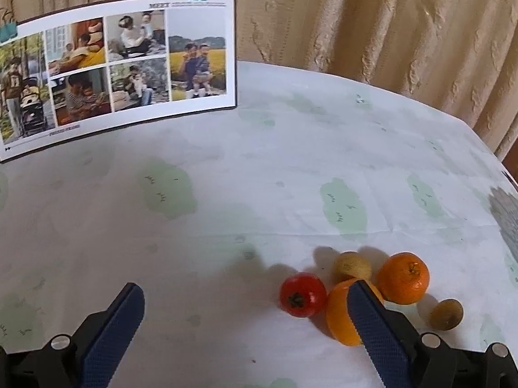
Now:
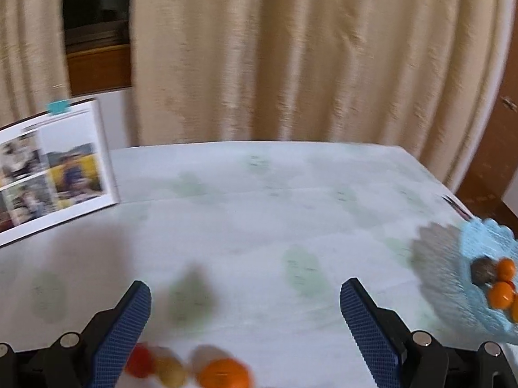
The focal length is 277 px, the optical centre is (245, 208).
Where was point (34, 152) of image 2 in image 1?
[156, 32]
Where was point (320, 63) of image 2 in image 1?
[399, 31]
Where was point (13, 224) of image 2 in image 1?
[109, 109]
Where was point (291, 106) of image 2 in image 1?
[374, 62]
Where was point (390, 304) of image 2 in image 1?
[485, 238]
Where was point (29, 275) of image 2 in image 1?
[132, 164]
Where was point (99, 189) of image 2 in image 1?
[221, 87]
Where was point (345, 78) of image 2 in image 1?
[422, 49]
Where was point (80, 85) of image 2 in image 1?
hidden
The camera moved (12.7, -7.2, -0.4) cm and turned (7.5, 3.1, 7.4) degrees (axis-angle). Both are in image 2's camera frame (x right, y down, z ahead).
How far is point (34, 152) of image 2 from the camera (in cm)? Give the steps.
In image 1: (156, 32)
Lens distortion: too large to triangulate
Depth by eye ~ 25.7 cm
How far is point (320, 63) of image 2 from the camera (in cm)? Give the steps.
In image 1: (399, 31)
Lens distortion: too large to triangulate
Depth by eye ~ 62.2 cm
